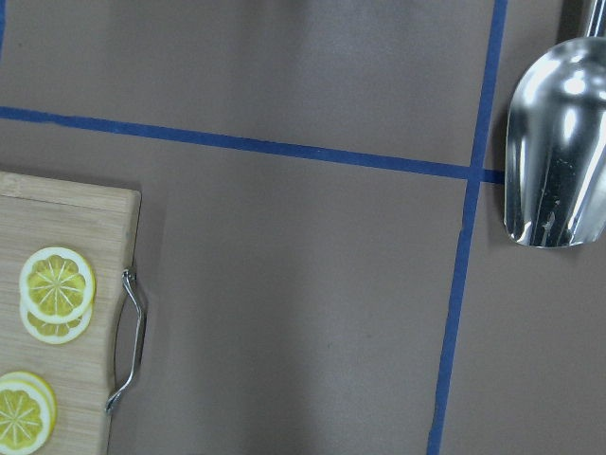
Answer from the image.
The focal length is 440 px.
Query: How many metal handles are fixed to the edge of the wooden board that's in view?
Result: Just one
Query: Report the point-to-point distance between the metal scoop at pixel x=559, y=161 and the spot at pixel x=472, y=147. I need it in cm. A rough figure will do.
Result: About 6 cm, straight-line.
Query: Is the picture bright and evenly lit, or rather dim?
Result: Rather dim
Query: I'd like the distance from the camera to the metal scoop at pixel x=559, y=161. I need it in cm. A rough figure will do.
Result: About 31 cm from the camera.
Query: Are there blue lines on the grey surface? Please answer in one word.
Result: Yes
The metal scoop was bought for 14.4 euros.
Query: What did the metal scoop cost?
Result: The metal scoop cost 14.4 euros.
